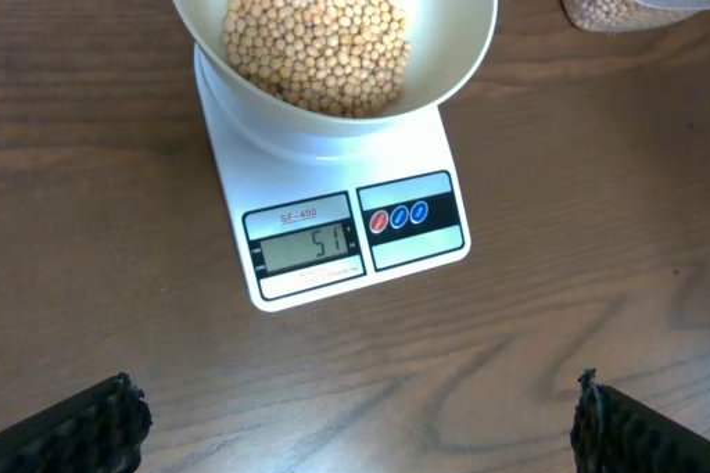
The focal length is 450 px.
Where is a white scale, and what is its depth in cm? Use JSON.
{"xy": [347, 210], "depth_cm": 28.6}
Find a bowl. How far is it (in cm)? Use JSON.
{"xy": [451, 22], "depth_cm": 25.8}
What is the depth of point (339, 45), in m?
0.27
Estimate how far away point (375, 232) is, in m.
0.29
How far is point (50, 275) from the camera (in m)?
0.26
